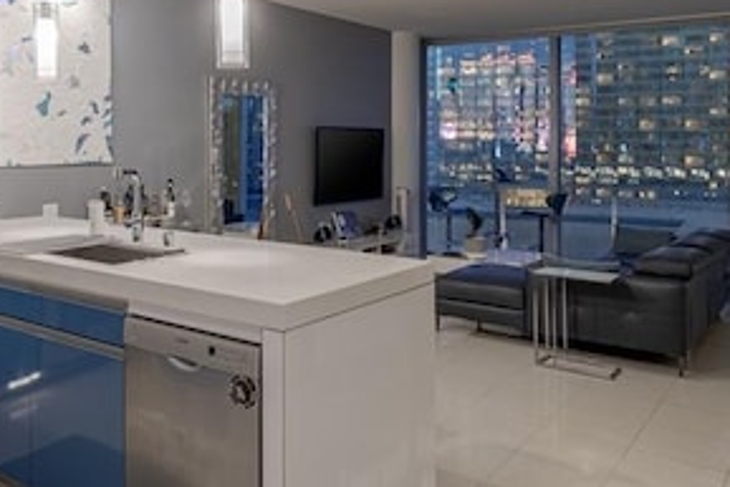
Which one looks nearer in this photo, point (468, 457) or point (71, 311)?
point (71, 311)

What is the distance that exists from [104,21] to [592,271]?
11.6 feet

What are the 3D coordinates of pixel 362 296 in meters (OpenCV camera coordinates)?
(-0.02, 0.16, 2.46)

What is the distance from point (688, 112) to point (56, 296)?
23.2 feet

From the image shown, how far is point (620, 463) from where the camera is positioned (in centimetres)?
372

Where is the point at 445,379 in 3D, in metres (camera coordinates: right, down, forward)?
(0.44, 0.78, 4.75)

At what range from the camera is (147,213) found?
5015 mm

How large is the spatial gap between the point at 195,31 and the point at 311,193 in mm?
2066

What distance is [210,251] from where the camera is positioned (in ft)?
9.94

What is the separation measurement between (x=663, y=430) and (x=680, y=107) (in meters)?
4.84

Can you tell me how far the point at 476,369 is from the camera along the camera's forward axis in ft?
16.3

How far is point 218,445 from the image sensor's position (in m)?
2.26

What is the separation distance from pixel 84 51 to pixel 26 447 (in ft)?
8.55

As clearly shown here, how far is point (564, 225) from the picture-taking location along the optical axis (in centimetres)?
863

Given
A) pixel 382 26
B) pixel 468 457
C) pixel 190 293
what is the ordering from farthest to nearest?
pixel 382 26, pixel 468 457, pixel 190 293

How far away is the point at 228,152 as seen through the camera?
229 inches

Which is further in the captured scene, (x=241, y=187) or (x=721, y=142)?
(x=721, y=142)

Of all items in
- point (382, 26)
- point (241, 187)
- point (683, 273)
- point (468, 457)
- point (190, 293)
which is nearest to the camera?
point (190, 293)

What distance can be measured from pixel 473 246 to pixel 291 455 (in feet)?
17.3

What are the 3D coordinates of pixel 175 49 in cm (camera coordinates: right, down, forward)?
(-138, -141, 518)

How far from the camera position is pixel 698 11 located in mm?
7389

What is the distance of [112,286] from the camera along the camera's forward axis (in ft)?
8.08

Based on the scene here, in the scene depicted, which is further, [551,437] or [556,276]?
[556,276]
